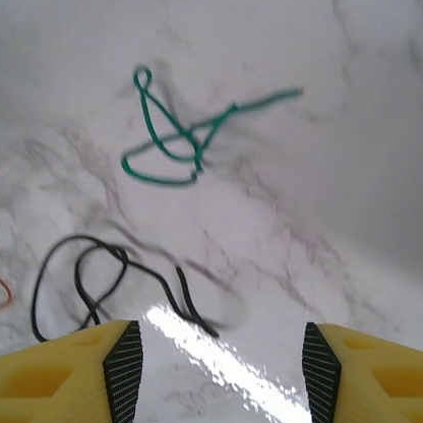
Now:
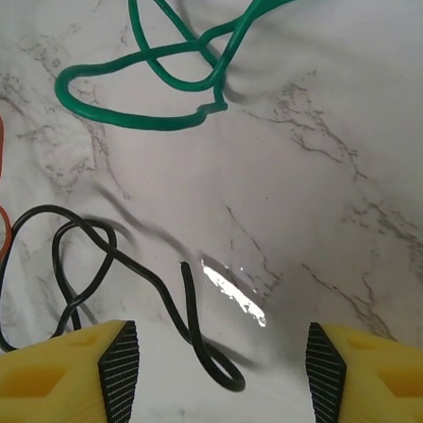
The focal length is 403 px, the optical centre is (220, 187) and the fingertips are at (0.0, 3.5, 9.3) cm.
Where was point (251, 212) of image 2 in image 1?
[219, 232]
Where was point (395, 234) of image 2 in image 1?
[298, 240]
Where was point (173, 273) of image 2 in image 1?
[169, 274]
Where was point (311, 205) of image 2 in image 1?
[254, 227]
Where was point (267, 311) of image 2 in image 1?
[231, 291]
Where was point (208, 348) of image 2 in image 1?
[198, 320]
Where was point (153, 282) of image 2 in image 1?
[157, 279]
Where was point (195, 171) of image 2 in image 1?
[182, 209]
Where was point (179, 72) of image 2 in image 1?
[175, 151]
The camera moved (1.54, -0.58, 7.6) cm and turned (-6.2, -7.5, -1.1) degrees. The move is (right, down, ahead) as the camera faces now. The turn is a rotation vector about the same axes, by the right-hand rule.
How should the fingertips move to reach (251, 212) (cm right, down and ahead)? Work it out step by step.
Match in image 1: (219, 232)
Lens distortion: small
Without the rotation = (219, 232) rotated by (6.2, 7.5, 1.1) degrees = (271, 189)
Shift in y = 189 - 212 = -23 px
Pixels from centre = 189 - 187 = 2 px
Depth = (focal length * move down - pixels from centre * move ahead) / shift = (403 * (-0.58) - 2 * 7.6) / (-23) = (-233.74 - 15.2) / (-23) = -248.94 / (-23) = 10.8 cm
Right of the camera = (x - centre x) * depth / focal length = (251 - 220) * 10.8 / 403 = 0.8 cm
Down from the camera = (y - centre y) * depth / focal length = (212 - 187) * 10.8 / 403 = 0.7 cm
From the fingertips = (right, down, depth) - fingertips = (0.8, 0.7, 10.8) - (0.0, 3.5, 9.3) = (0.8, -2.8, 1.5) cm
Is that point where the fingertips would close? no
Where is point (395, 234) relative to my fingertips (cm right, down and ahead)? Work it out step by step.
Match in image 1: (298, 240)
Lens distortion: small
Without the rotation = (298, 240) rotated by (6.2, 7.5, 1.1) degrees = (353, 199)
Shift in x = 353 - 395 = -42 px
Pixels from centre = 353 - 220 = 133 px
Depth = (focal length * move right - pixels from centre * move ahead) / shift = (403 * 1.54 - 133 * 7.6) / (-42) = (620.62 - 1010.8) / (-42) = -390.18 / (-42) = 9.3 cm
Right of the camera = (x - centre x) * depth / focal length = (395 - 220) * 9.3 / 403 = 4.0 cm
Down from the camera = (y - centre y) * depth / focal length = (234 - 187) * 9.3 / 403 = 1.1 cm
From the fingertips = (right, down, depth) - fingertips = (4.0, 1.1, 9.3) - (0.0, 3.5, 9.3) = (4.0, -2.4, 0.0) cm
Is that point where the fingertips would close? no
